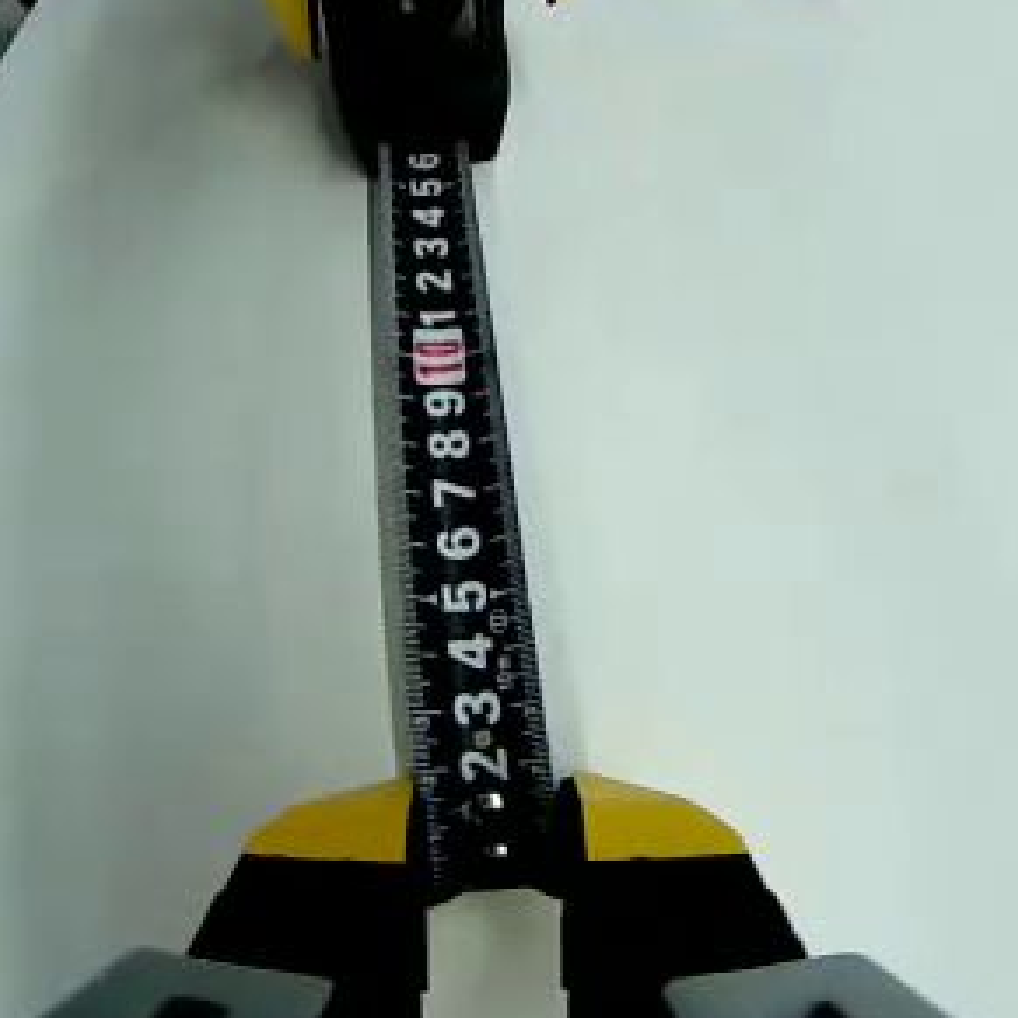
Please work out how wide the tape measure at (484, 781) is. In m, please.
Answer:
about 0.024 metres
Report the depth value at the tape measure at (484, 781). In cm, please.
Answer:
about 11.4 centimetres
